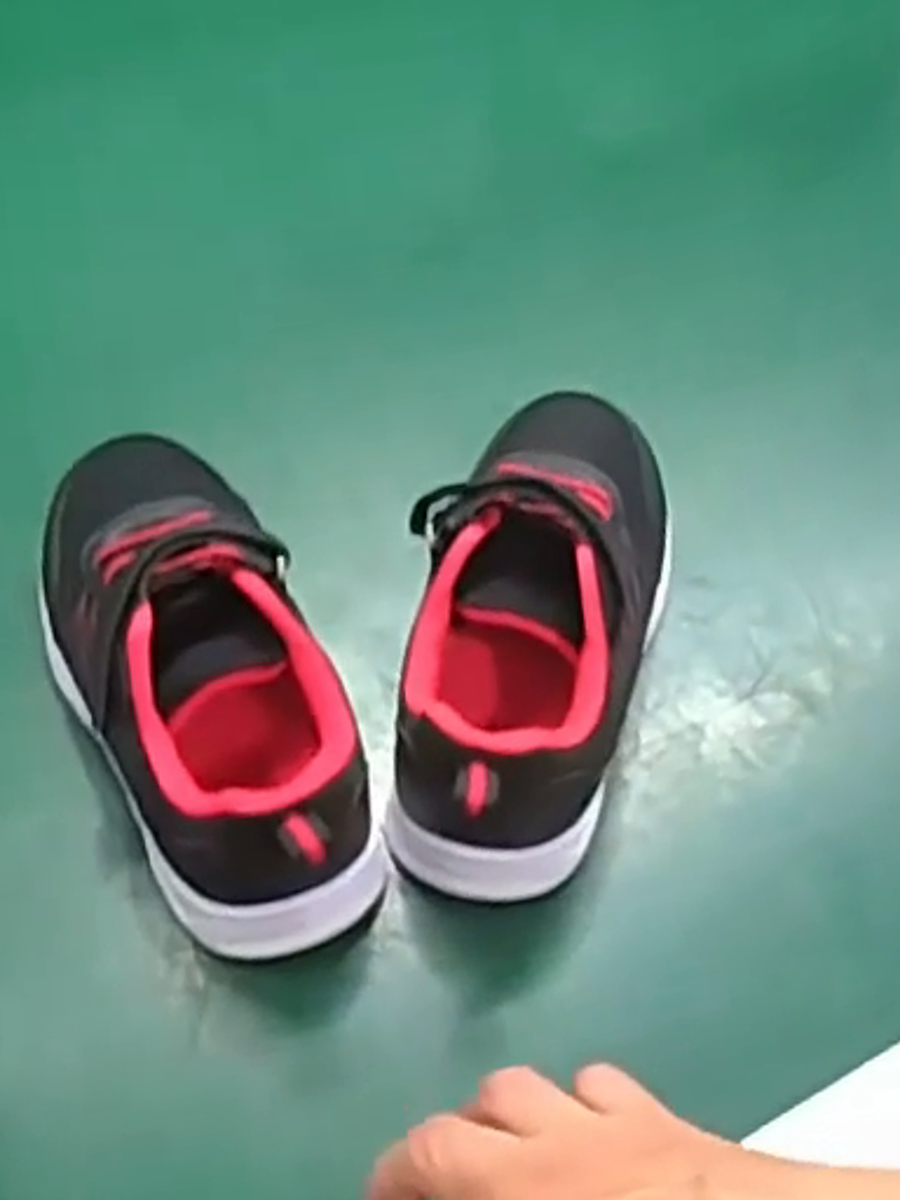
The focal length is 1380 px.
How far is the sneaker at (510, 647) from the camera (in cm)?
45.9
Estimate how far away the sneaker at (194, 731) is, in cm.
44.2
